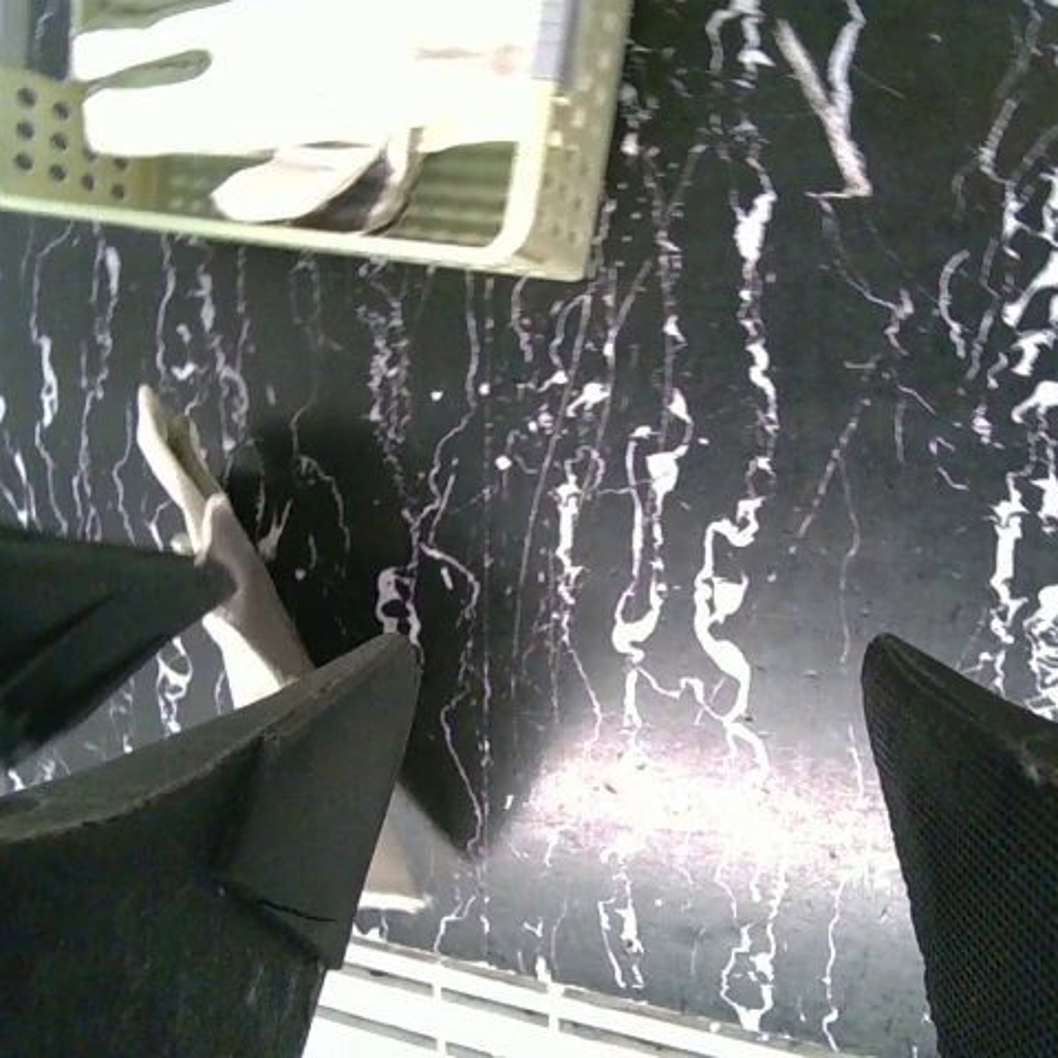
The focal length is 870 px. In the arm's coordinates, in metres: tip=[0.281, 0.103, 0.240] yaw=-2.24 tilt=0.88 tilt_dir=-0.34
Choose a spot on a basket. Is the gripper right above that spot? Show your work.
Basket: pixel (483, 199)
Going straight down, the gripper lands at: (845, 561)
Offset right in the picture ≈ -0.162 m
Offset up in the picture ≈ 0.163 m
Picture right, in the arm's axes = (cos(yaw), sin(yaw)) = (cos(-2.24), sin(-2.24)) = (-0.620, -0.784)
Picture up, in the arm's axes = (-sin(yaw), cos(yaw)) = (0.784, -0.620)
Move = offset right × picture right + offset up × picture up = -0.162 × (-0.620, -0.784) + 0.163 × (0.784, -0.620) = (0.228, 0.026) m
Target = tip + move = (0.281, 0.103) + (0.228, 0.026) = (0.509, 0.129) m
Length of the move = √(0.228² + 0.026²) = 0.229 m
Lined up (within 0.02 m)? 0.229 ≥ 0.02, so no
